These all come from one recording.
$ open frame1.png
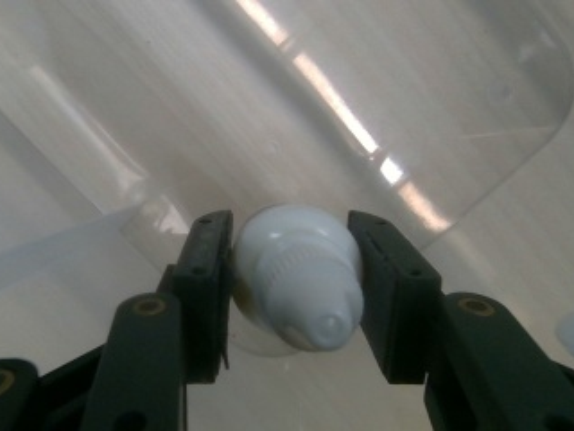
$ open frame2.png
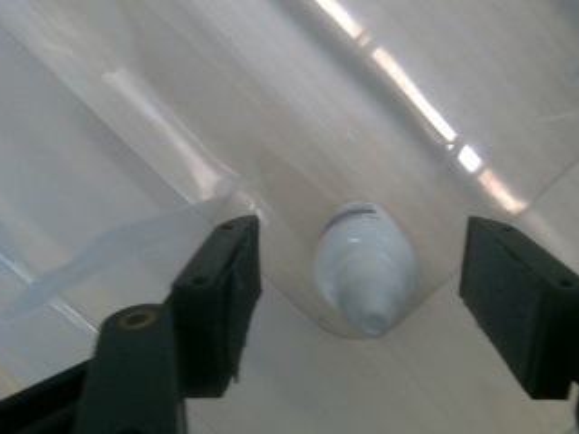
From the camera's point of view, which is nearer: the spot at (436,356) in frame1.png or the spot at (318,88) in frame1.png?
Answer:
spot at (436,356) in frame1.png
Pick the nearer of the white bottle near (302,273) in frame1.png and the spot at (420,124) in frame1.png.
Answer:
white bottle near (302,273) in frame1.png
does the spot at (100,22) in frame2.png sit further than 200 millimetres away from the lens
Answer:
no
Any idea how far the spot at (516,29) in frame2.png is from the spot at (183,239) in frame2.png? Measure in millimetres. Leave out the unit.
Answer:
163
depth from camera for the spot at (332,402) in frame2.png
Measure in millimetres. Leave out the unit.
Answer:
186
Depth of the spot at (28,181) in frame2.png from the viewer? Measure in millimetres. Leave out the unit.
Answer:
183
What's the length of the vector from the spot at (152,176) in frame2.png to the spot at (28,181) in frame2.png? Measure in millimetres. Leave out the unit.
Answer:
57
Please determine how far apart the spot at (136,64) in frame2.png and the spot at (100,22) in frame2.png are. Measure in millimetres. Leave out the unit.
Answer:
21
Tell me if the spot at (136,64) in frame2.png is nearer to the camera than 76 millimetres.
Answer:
no
